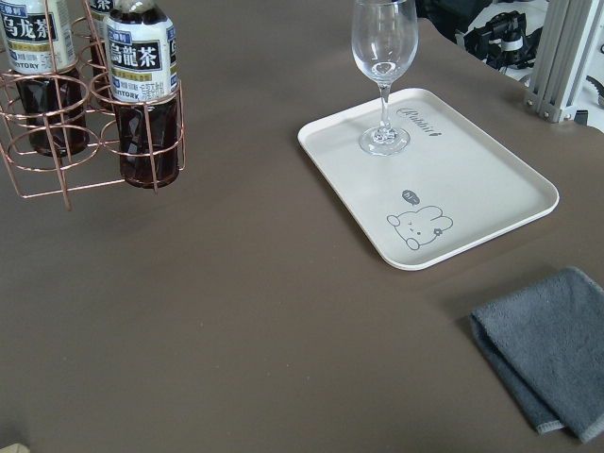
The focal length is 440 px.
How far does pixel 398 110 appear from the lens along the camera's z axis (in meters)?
0.67

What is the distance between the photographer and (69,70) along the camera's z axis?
375mm

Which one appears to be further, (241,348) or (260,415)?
(241,348)

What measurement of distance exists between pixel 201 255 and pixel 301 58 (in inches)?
19.37

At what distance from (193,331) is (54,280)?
0.683 feet

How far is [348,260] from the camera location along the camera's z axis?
48.3cm

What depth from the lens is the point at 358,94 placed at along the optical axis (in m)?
0.72

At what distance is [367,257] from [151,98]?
270 mm

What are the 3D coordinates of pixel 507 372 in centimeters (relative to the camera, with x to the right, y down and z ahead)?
(17.3, 12.5, 37.0)

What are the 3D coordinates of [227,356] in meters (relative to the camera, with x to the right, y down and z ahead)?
(-0.073, 0.127, 0.424)

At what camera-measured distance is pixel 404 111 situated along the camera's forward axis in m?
0.66

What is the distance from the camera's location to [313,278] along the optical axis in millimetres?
473

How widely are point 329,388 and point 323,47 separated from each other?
67.7 cm

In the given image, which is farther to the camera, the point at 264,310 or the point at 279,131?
the point at 279,131

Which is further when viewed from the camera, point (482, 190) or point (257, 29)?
point (257, 29)

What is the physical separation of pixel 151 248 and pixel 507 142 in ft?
1.58

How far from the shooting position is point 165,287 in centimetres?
49.4

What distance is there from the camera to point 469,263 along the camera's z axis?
0.46m

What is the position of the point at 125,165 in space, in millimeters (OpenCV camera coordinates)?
(-170, -57, 418)

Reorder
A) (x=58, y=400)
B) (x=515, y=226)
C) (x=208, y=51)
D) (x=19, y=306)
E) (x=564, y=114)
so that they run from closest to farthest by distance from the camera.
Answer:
(x=58, y=400) → (x=515, y=226) → (x=19, y=306) → (x=564, y=114) → (x=208, y=51)

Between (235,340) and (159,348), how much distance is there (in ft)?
0.26

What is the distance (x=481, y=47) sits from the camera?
2.678 feet

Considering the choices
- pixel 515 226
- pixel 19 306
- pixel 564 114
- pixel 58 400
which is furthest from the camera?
pixel 564 114
